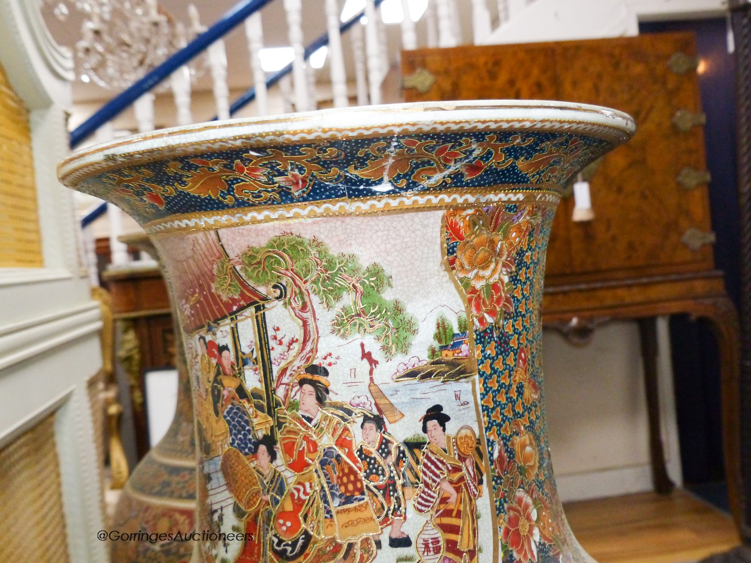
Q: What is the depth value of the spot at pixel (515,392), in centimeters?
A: 119.0 cm
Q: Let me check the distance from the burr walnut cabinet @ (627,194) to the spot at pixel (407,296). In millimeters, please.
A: 1950 mm
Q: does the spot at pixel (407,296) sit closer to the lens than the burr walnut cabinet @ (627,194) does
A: Yes
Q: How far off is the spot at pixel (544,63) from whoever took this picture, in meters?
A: 2.904 m
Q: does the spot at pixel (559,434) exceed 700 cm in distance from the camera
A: No
